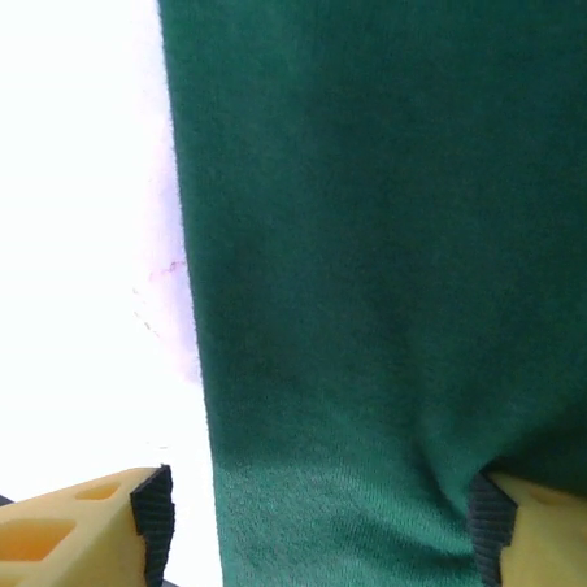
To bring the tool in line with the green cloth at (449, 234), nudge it right.
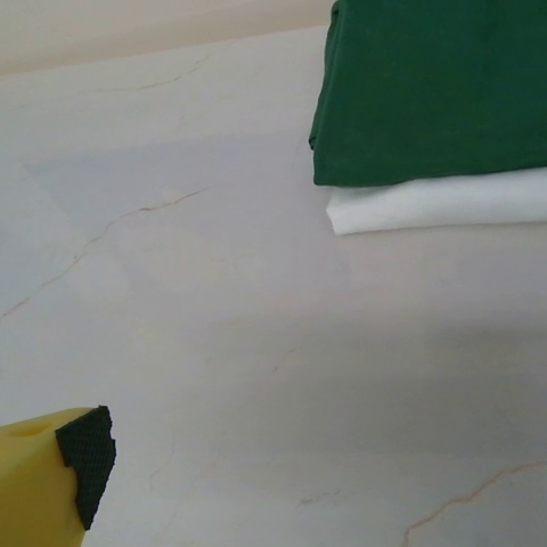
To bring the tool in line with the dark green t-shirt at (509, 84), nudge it right.
